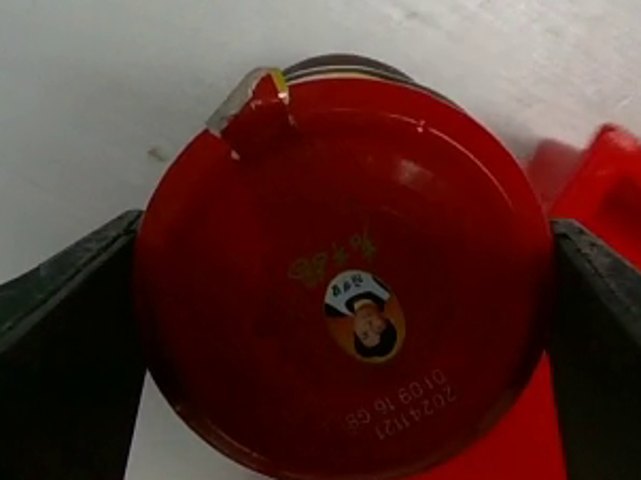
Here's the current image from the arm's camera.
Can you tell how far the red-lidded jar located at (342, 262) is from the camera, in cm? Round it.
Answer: Looks like 13 cm.
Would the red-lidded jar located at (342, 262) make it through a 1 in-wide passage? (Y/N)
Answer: N
